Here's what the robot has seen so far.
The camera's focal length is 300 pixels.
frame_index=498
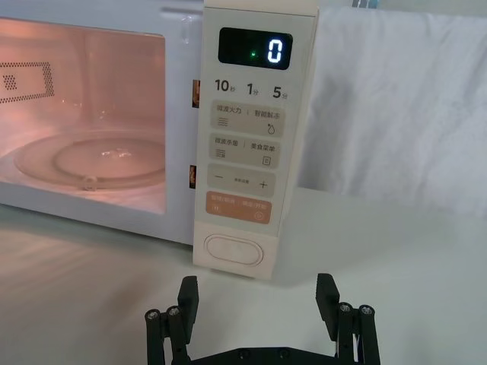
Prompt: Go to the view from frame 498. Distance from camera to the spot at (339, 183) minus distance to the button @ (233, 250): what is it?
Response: 33.1 cm.

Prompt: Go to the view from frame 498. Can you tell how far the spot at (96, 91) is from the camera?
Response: 56.0 cm.

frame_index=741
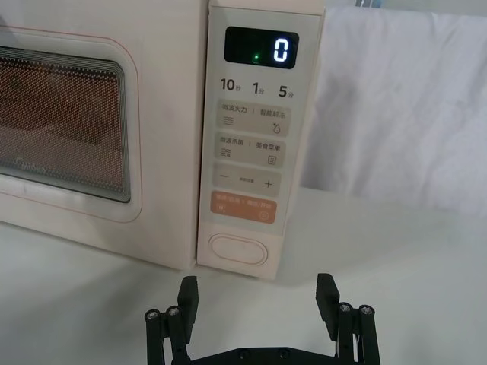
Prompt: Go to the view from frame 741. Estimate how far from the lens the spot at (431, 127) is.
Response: 54.3 cm.

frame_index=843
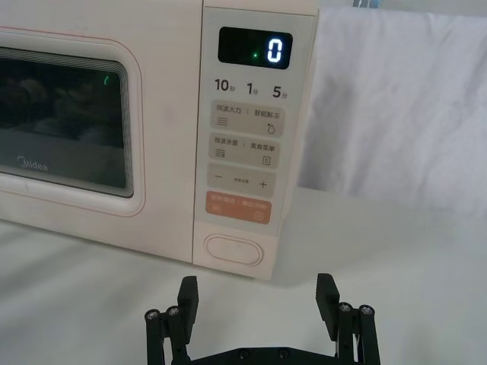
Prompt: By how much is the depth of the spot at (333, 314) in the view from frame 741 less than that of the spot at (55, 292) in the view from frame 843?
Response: 11.6 cm.

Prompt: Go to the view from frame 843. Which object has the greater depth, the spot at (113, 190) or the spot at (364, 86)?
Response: The spot at (364, 86).

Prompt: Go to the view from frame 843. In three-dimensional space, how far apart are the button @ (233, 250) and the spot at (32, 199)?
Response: 22.1 cm.

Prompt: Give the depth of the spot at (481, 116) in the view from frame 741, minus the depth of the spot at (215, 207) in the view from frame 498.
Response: 25.0 cm.

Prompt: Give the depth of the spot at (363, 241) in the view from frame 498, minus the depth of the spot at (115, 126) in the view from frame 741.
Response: 13.6 cm.

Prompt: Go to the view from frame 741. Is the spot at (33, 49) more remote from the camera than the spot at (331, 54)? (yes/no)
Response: No.

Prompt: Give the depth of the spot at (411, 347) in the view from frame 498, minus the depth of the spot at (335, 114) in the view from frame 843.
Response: -31.2 cm.

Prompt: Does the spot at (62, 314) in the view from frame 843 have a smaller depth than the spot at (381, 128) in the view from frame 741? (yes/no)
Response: Yes.

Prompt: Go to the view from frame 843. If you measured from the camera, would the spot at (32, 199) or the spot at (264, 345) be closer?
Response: The spot at (264, 345).

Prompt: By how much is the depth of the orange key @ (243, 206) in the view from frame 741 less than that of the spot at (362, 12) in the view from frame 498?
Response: 23.8 cm.

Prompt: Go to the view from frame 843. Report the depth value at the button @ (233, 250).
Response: 28.5 cm.

